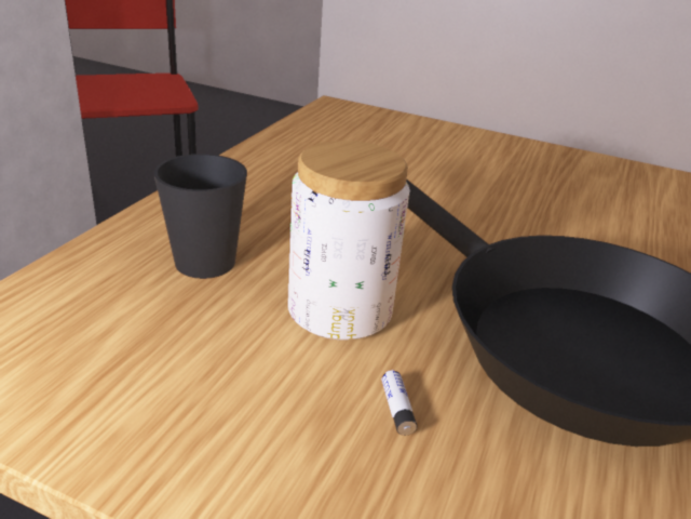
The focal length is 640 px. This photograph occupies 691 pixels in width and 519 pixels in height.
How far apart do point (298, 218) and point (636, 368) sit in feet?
0.95

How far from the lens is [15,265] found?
164.6 centimetres

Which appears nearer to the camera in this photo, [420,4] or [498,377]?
[498,377]

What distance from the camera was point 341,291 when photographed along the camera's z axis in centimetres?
48.2

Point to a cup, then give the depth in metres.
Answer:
[202,212], 0.529 metres

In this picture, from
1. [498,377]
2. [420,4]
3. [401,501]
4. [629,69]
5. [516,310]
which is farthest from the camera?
[420,4]

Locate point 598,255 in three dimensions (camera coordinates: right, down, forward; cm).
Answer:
(23.5, -0.4, 59.4)

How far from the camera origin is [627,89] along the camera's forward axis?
0.88 m

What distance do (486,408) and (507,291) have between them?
0.15 m

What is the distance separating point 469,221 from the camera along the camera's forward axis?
0.71m

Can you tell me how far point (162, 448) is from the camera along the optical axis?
1.335ft

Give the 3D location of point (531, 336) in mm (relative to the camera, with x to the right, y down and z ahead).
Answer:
(154, 64, 530)

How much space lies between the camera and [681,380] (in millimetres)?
497

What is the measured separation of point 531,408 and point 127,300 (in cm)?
33.4

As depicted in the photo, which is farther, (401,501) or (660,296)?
(660,296)

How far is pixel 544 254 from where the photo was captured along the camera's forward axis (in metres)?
0.60

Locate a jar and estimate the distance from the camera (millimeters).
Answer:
(347, 238), 458 millimeters

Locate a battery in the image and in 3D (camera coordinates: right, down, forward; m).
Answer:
(398,403), at (0.037, 0.099, 0.437)

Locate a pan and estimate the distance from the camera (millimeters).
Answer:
(576, 329), 544 millimeters

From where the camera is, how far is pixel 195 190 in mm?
516

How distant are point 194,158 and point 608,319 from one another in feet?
1.29
